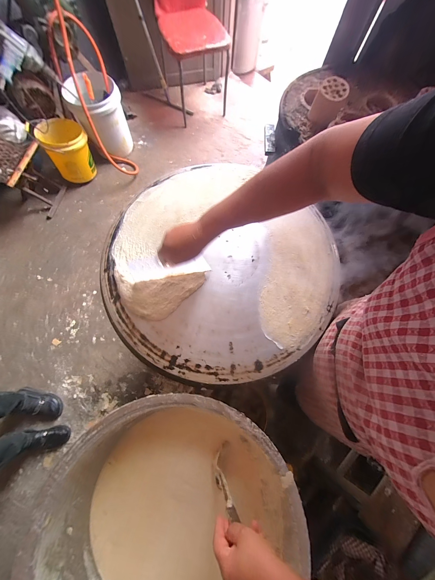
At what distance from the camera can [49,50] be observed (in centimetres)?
112.6

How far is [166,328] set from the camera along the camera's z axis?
0.492m

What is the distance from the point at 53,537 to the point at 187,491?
0.288 metres

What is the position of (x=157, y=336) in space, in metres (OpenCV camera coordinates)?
(-0.141, 0.110, 0.490)

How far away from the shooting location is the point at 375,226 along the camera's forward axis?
1.144 feet

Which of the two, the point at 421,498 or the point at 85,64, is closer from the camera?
the point at 421,498

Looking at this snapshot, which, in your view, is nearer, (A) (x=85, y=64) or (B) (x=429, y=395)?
(B) (x=429, y=395)

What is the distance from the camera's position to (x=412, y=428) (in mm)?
189

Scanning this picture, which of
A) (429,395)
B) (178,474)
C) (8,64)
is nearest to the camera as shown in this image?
(429,395)

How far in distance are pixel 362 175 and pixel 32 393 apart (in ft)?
4.792

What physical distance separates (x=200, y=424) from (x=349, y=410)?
429mm

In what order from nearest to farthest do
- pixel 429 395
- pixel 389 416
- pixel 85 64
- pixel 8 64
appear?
pixel 429 395
pixel 389 416
pixel 8 64
pixel 85 64

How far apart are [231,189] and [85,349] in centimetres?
111.2

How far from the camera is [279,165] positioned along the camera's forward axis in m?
0.290

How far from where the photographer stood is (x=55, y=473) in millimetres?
420

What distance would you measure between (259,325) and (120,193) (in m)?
1.486

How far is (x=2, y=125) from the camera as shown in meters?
1.186

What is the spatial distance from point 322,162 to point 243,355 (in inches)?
15.35

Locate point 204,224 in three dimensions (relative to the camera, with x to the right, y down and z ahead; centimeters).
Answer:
(-2.2, -10.7, 34.0)

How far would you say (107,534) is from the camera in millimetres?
504

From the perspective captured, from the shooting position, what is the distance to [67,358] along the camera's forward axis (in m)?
1.121

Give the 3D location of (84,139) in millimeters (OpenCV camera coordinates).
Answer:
(-836, -945, 1306)

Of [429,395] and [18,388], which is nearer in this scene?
[429,395]
